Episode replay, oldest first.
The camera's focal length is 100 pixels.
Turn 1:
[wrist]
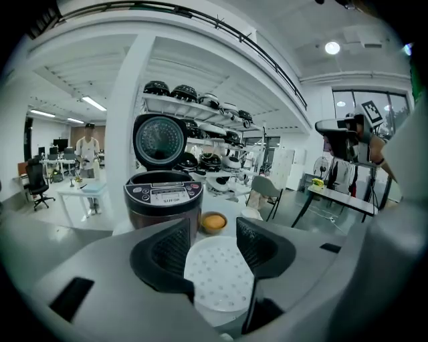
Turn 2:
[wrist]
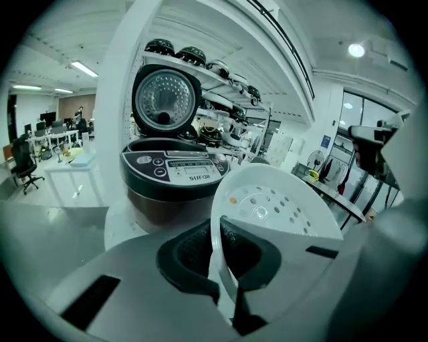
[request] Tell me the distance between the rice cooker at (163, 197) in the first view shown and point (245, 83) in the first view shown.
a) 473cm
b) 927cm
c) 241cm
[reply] c)
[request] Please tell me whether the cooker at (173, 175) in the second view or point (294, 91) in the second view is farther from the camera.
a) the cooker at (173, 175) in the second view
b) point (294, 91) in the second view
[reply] b)
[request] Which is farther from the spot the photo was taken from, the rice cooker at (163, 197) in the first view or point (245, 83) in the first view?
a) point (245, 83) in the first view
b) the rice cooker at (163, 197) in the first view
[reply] a)
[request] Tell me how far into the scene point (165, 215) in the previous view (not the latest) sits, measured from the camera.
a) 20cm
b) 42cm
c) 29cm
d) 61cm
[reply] a)
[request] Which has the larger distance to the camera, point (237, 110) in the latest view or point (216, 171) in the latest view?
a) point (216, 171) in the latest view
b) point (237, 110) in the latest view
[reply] b)
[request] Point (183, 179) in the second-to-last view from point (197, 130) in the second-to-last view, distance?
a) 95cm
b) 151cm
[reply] a)
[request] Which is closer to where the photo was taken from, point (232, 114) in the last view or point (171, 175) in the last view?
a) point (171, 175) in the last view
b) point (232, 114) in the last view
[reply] a)
